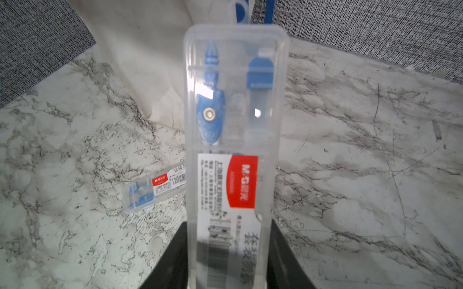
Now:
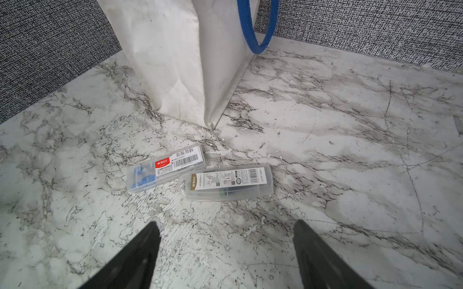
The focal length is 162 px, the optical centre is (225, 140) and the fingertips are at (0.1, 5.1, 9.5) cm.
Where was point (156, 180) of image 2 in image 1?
[155, 199]
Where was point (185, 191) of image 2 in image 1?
[186, 208]
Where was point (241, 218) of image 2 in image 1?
[244, 234]
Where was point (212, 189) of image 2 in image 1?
[214, 206]
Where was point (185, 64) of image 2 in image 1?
[178, 73]
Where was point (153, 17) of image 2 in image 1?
[141, 24]
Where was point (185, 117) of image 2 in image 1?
[179, 126]
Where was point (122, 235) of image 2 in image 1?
[124, 259]
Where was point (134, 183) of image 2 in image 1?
[131, 202]
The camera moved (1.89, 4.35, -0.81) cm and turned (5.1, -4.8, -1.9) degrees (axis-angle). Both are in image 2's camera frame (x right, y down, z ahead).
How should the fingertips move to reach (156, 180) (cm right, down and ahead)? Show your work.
Match in image 1: (155, 199)
Lens distortion: small
Corrected for the turn = (155, 199) rotated by (-5.1, 4.8, 1.9) degrees = (166, 211)
Shift in y = 211 - 180 = 31 px
Pixels from centre = 211 - 140 = 71 px
Depth = (focal length * move down - pixels from centre * move ahead) / shift = (162 * 4.35 - 71 * (-0.81)) / 31 = (704.7 - (-57.51)) / 31 = 762.21 / 31 = 24.6 cm
Right of the camera: about -10.5 cm
Down from the camera: about 5.6 cm
Offset = (right, down, depth) - fingertips = (-10.5, 5.6, 24.6) - (0.1, 5.1, 9.5) = (-10.6, 0.5, 15.1) cm
Would the fingertips close on that exact spot? no
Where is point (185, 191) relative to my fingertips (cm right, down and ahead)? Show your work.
Match in image 1: (186, 208)
Lens distortion: small
Corrected for the turn = (186, 208) rotated by (-5.1, 4.8, 1.9) degrees = (196, 223)
Shift in y = 223 - 191 = 32 px
Pixels from centre = 223 - 140 = 83 px
Depth = (focal length * move down - pixels from centre * move ahead) / shift = (162 * 4.35 - 83 * (-0.81)) / 32 = (704.7 - (-67.23)) / 32 = 771.93 / 32 = 24.1 cm
Right of the camera: about -5.9 cm
Down from the camera: about 7.0 cm
Offset = (right, down, depth) - fingertips = (-5.9, 7.0, 24.1) - (0.1, 5.1, 9.5) = (-6.0, 1.9, 14.6) cm
Would the fingertips close on that exact spot? no
